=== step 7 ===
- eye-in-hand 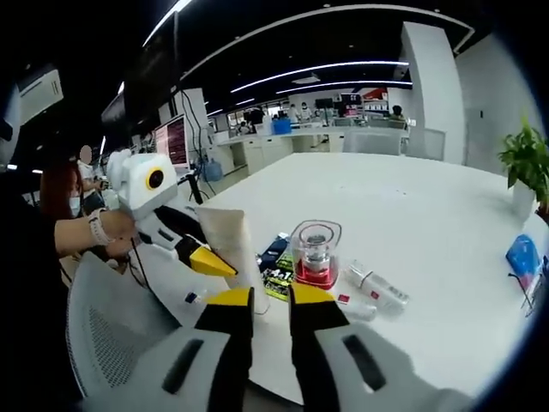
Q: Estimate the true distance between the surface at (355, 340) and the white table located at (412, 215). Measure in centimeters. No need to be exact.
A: 46cm
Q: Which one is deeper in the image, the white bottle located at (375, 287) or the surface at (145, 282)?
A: the surface at (145, 282)
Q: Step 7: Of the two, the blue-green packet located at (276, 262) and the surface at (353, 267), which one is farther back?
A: the blue-green packet located at (276, 262)
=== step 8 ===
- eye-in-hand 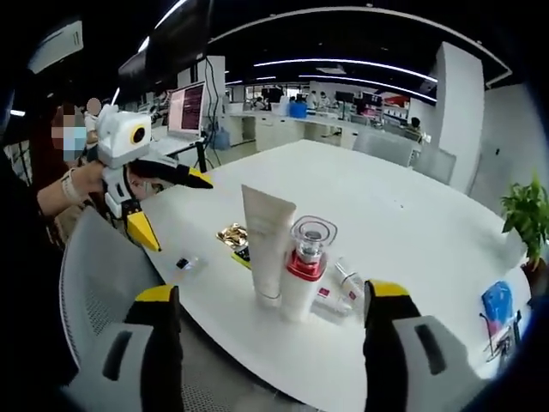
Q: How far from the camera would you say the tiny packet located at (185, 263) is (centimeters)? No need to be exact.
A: 31cm
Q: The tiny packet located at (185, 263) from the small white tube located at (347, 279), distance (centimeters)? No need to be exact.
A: 30cm
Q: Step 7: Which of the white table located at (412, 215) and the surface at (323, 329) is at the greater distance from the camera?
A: the white table located at (412, 215)
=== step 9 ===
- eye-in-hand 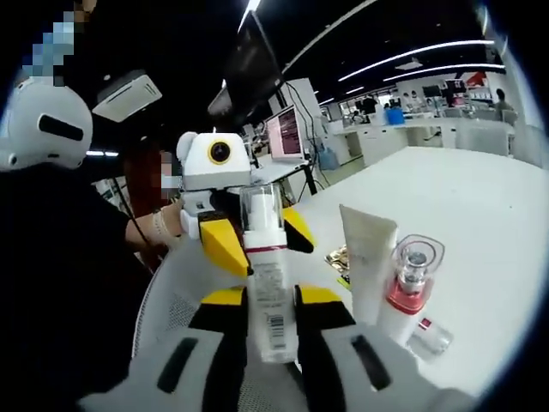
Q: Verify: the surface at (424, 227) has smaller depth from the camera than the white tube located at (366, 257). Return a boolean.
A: false
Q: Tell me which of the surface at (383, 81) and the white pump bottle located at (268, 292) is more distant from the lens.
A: the surface at (383, 81)
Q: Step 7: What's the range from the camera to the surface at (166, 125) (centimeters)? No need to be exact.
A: 66cm
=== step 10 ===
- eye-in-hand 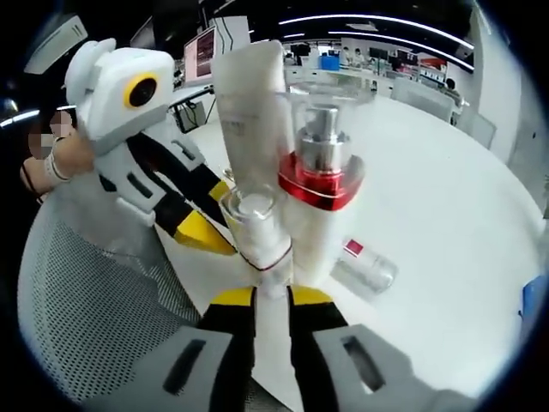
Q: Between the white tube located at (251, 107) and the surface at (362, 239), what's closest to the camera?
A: the white tube located at (251, 107)
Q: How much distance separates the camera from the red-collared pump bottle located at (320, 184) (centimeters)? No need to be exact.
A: 8cm
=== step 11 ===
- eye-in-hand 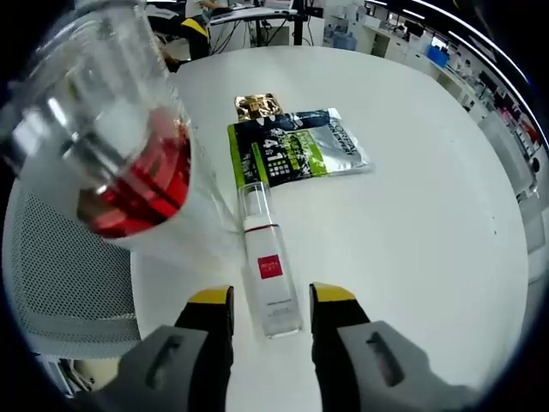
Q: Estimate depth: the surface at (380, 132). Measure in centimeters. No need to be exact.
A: 22cm
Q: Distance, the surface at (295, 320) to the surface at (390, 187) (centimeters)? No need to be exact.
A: 17cm
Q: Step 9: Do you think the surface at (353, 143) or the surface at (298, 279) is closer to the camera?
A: the surface at (298, 279)
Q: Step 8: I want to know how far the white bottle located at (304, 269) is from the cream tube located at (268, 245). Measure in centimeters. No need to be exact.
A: 5cm
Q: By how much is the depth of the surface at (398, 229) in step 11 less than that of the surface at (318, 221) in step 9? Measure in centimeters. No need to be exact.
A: 36cm
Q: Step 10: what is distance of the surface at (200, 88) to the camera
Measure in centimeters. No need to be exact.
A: 50cm
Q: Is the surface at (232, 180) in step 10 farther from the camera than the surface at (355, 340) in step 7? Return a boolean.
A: true
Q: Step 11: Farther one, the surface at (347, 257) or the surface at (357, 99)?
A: the surface at (357, 99)
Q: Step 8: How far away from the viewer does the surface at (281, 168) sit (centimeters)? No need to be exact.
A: 72cm
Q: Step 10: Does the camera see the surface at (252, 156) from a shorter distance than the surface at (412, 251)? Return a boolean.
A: true
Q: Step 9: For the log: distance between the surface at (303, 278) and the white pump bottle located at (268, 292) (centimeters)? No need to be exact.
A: 26cm
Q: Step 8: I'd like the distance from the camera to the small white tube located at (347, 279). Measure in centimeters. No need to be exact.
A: 26cm
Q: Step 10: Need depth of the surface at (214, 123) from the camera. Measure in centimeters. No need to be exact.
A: 55cm
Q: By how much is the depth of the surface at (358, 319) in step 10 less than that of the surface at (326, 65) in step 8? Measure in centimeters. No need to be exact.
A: 373cm
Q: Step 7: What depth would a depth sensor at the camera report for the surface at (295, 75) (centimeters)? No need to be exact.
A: 429cm
